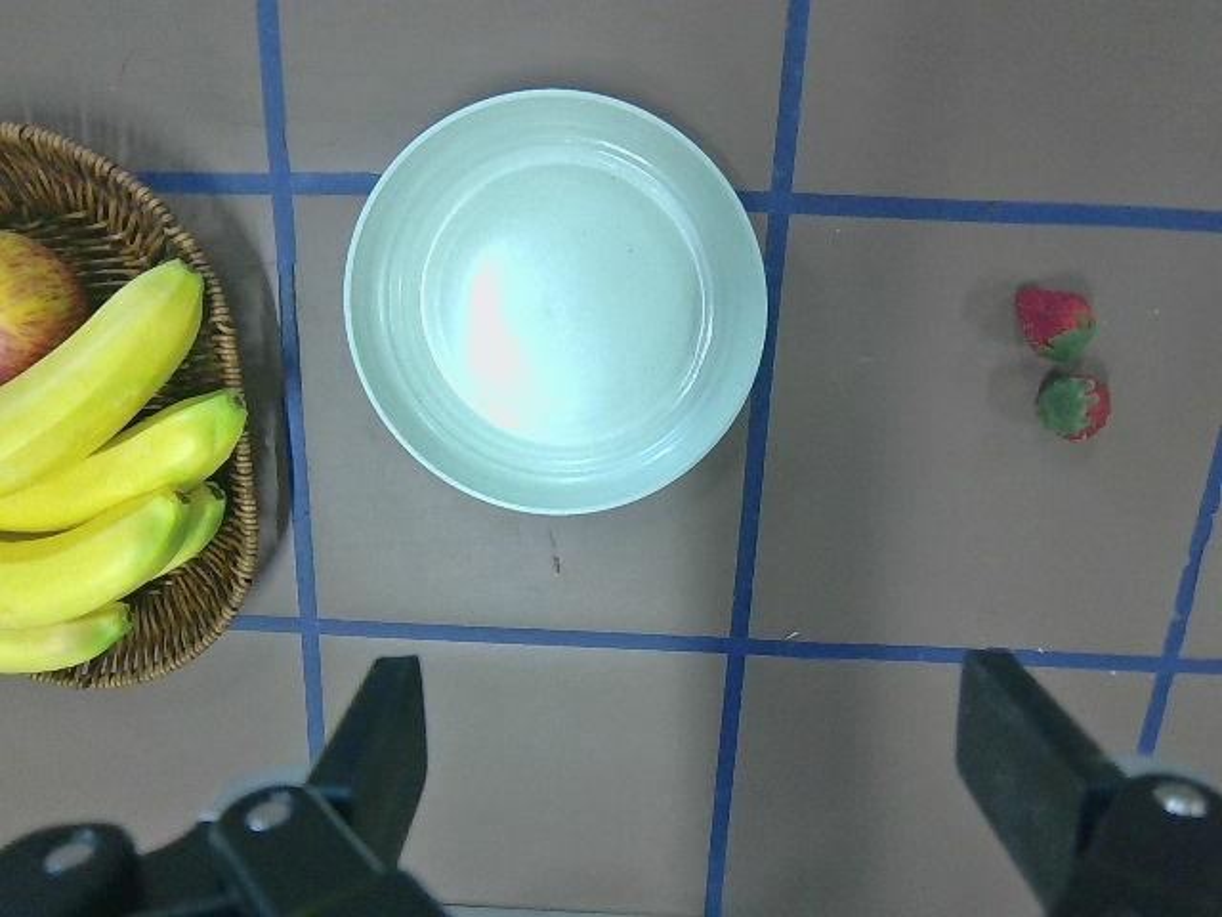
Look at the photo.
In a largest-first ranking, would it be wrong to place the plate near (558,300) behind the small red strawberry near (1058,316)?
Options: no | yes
yes

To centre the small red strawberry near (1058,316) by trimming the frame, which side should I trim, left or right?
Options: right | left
left

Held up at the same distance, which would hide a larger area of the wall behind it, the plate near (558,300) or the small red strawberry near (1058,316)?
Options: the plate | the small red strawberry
the plate

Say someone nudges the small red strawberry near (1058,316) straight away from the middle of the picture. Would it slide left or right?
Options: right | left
right

